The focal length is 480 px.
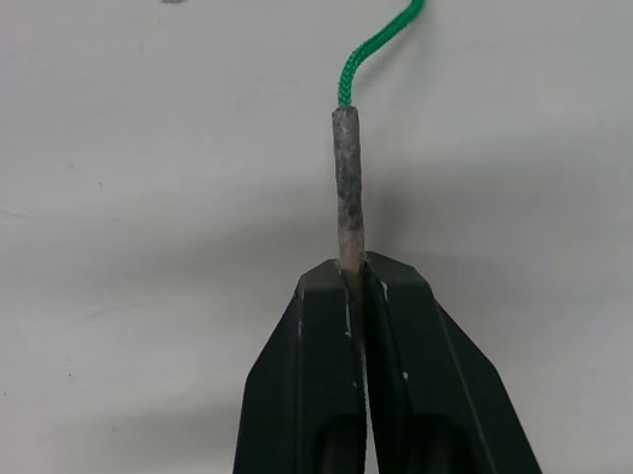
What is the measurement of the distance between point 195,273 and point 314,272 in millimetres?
29

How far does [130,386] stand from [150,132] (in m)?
0.06

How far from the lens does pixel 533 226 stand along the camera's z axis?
0.357 feet

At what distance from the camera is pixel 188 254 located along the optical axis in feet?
0.34

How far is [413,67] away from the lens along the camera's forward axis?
108 millimetres

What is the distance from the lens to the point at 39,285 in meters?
0.10

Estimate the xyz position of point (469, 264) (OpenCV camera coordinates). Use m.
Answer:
(0.034, 0.006, 0.106)

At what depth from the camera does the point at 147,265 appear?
0.345ft

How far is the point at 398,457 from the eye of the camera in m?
0.06

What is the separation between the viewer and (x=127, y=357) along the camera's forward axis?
0.10 m

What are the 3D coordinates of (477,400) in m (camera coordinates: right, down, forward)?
(0.021, 0.022, 0.063)

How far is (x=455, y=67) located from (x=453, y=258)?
4.4cm

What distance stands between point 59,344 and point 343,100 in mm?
83

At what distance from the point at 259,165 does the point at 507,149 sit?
5.7 centimetres

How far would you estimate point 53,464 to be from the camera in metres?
0.10

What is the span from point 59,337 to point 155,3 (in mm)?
80

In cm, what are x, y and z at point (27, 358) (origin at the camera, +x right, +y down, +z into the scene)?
(-6.4, 2.7, 10.3)

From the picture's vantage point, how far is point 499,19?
11.1 cm
